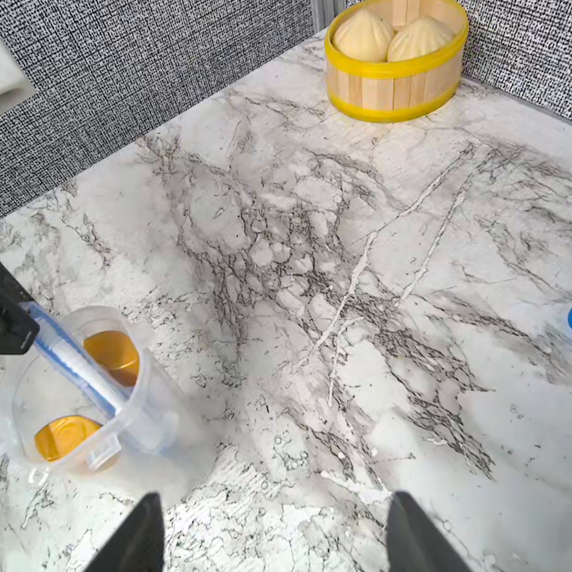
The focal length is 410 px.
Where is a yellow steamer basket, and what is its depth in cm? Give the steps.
Pixel: (387, 90)
Edges: (326, 56), (462, 56)
Size in the image = 462 − 326 = 136 px
Physical size ≈ 15.3 cm
Depth = focal length × physical size ÷ size in the image = 410 × 15.3 ÷ 136 = 46.1 cm
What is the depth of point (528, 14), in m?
0.456
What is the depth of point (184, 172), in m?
0.525
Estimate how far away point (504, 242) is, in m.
0.374
